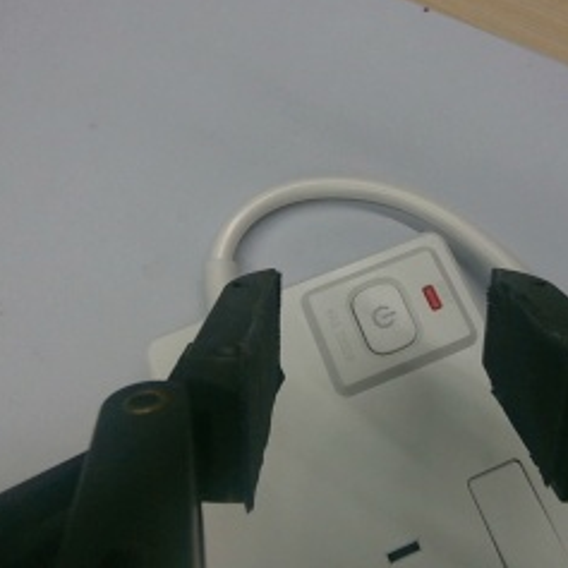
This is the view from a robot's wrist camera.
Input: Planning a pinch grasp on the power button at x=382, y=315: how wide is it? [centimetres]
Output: 1.3 cm
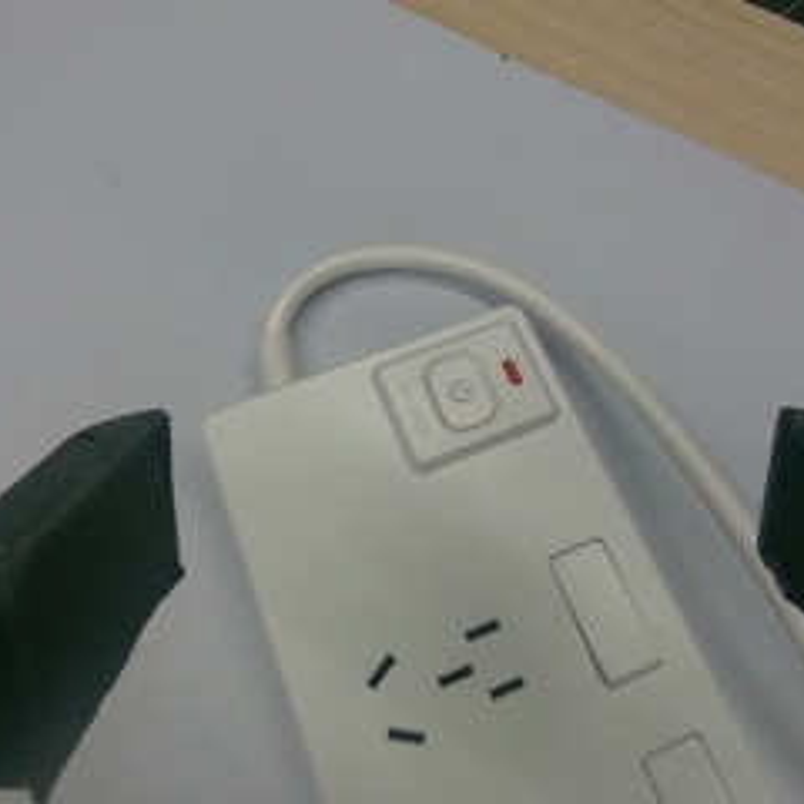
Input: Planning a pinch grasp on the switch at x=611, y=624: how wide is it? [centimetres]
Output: 1.3 cm
